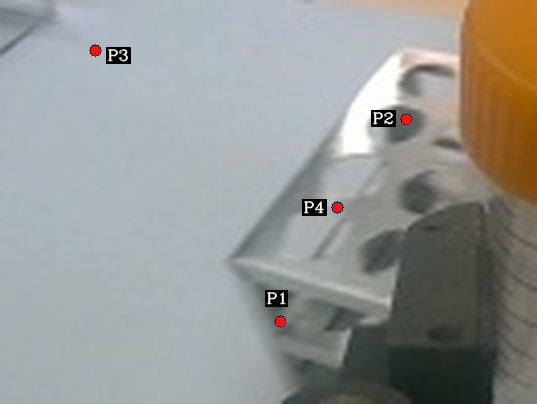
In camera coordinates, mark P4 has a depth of 241 mm.
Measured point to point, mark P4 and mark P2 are 43 mm apart.
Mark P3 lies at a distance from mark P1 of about 273 mm.
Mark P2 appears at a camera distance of 267 mm.
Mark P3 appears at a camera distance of 482 mm.
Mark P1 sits 245 mm from the camera.
